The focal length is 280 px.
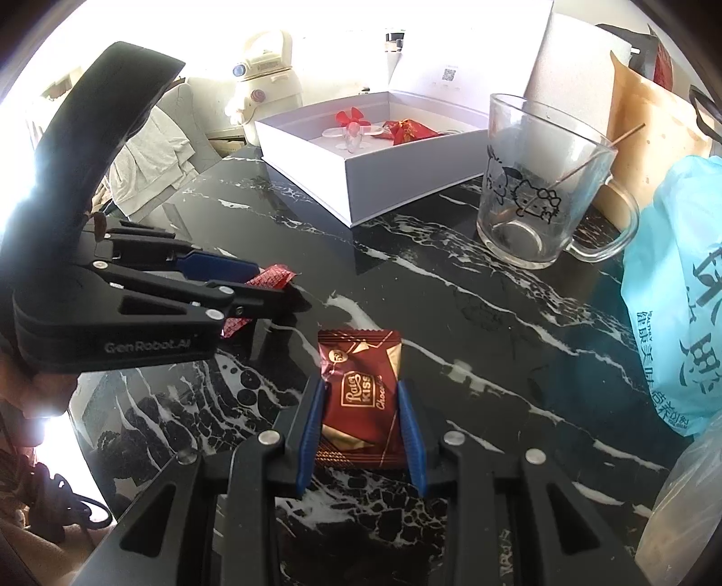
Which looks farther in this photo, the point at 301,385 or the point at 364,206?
the point at 364,206

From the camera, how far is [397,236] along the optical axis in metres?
0.203

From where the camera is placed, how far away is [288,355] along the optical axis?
15.2cm

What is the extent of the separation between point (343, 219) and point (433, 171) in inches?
3.65

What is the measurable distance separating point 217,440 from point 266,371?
0.162 feet

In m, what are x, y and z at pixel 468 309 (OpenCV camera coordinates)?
(0.067, -0.002, 0.162)

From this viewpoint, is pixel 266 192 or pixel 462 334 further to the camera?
pixel 266 192

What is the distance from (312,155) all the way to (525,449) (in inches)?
9.79

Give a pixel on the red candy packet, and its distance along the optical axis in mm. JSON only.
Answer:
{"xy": [271, 277], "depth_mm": 162}

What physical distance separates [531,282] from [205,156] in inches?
41.70

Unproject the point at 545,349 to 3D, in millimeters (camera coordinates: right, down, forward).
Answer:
(113, 23, 141)

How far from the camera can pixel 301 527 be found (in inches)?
3.87

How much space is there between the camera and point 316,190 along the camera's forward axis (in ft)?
0.761

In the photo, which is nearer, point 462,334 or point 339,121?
point 462,334

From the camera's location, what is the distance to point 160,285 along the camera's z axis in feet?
0.295

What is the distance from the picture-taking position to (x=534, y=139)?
101mm

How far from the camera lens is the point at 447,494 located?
0.062 metres

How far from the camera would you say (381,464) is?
10.1 centimetres

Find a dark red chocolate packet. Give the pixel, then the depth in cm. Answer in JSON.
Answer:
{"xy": [359, 392], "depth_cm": 11.2}
